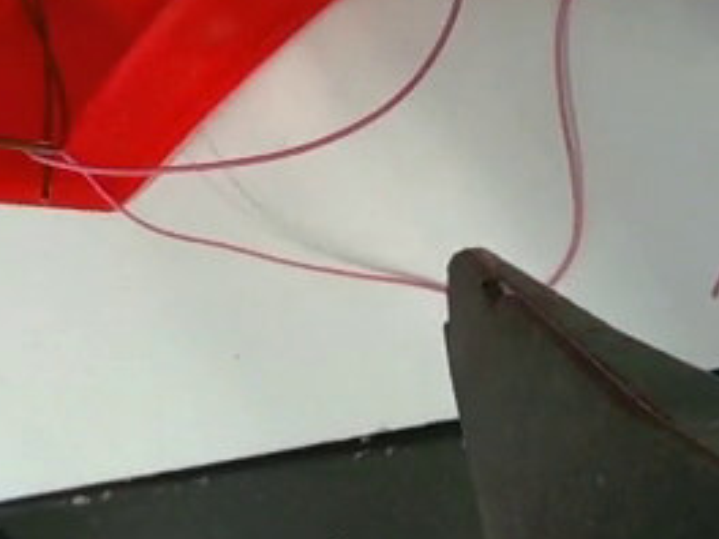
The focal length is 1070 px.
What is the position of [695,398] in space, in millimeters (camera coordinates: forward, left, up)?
(95, -28, -10)

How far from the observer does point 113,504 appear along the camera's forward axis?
1.487 ft

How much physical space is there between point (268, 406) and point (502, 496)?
0.724 ft

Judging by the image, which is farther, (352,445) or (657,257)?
(352,445)

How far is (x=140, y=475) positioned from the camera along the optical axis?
1.389ft

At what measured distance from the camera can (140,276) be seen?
1.128 ft

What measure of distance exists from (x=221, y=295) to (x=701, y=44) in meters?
0.170

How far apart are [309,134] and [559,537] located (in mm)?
168

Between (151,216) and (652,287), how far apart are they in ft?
0.500

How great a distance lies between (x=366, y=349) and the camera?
298 millimetres

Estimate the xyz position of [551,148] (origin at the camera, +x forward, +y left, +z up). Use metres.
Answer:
(0.226, -0.039, 0.025)

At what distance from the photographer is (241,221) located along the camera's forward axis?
0.976 ft

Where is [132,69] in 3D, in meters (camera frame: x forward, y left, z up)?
(0.216, 0.048, 0.042)

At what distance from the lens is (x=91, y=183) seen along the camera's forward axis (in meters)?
0.255

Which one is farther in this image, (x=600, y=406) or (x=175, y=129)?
(x=175, y=129)

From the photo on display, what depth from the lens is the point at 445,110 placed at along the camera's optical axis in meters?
0.235

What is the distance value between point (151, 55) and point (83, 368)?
0.718ft

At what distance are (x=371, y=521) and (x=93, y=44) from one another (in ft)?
0.550

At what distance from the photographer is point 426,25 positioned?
225mm

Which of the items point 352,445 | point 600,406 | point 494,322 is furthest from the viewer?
point 352,445

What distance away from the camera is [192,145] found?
0.290 m

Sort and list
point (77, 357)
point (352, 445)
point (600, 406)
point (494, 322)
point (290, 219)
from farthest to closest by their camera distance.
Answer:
point (77, 357)
point (352, 445)
point (290, 219)
point (494, 322)
point (600, 406)

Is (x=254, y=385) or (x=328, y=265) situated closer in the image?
(x=328, y=265)
